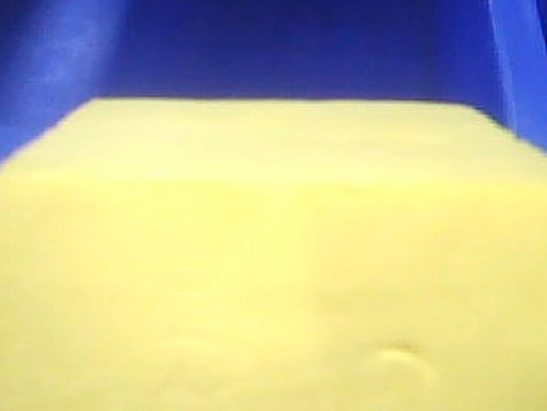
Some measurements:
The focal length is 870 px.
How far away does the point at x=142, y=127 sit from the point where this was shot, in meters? ~0.091 m
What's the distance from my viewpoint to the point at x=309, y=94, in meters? ~0.507 m
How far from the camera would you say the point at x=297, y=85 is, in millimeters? ~510 mm
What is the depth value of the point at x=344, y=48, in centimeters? ~52.9 cm
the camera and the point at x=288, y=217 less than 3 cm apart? Nope
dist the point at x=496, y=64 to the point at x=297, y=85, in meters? ~0.229 m
